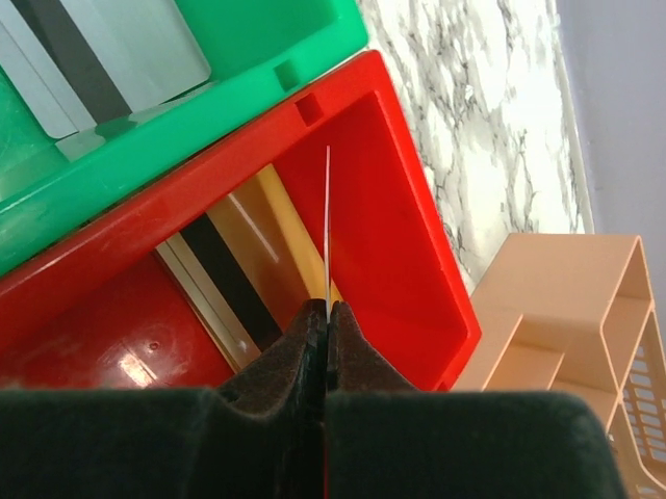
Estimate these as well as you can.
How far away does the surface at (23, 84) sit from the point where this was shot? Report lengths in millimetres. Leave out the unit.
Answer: 138
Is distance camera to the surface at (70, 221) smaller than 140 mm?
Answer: yes
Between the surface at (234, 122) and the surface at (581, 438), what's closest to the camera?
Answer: surface at (581, 438)
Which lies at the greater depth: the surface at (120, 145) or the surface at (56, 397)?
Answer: surface at (120, 145)
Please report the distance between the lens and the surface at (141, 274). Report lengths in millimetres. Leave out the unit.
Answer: 165
